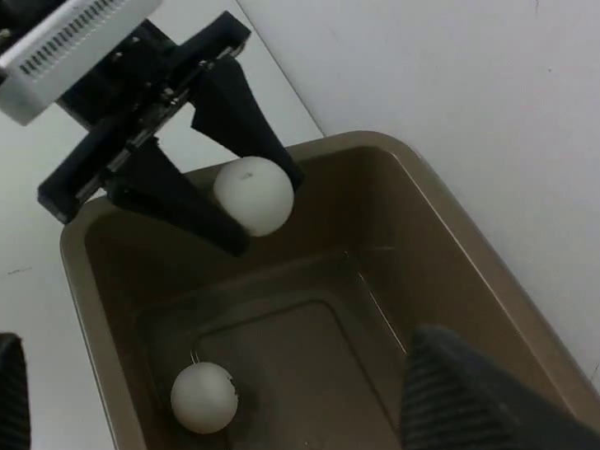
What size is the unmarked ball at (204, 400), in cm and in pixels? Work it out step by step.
Actual size ≈ 4.0 cm
Edges: (204, 363), (204, 433)
Apparent size = 433 − 363 = 70 px
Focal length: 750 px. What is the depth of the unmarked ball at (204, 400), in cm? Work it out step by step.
Distance from the camera = focal length × actual size ÷ apparent size = 750 × 4.0 ÷ 70 = 42.9 cm
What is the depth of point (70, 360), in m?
0.494
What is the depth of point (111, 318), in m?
0.419
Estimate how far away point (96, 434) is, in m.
0.461
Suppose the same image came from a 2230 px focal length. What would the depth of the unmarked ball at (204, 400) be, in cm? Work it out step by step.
Distance from the camera = focal length × actual size ÷ apparent size = 2230 × 4.0 ÷ 70 = 127.4 cm
